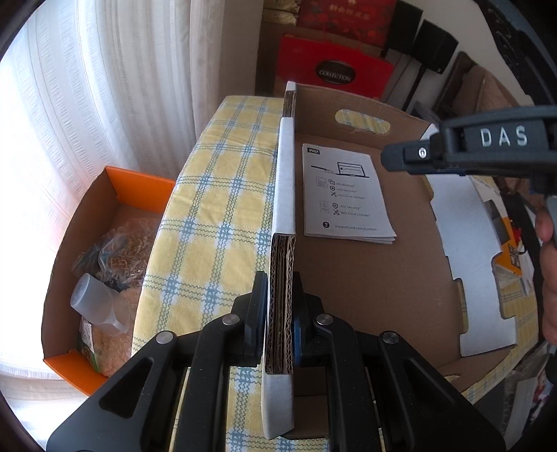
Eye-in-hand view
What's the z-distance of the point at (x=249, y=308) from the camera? 8 cm
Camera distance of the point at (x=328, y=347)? 7 cm
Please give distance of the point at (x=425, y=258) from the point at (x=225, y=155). 21 cm
